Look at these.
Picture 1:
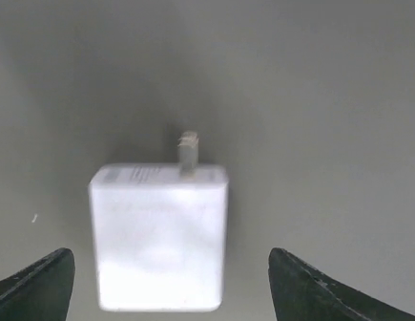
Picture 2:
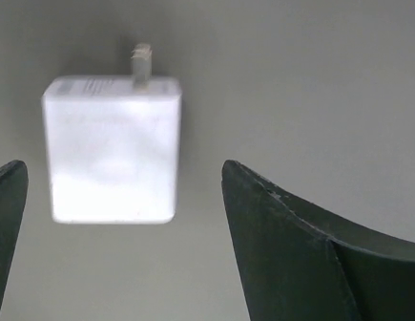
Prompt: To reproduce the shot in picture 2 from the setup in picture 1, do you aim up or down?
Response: down

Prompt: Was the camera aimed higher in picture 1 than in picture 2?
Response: yes

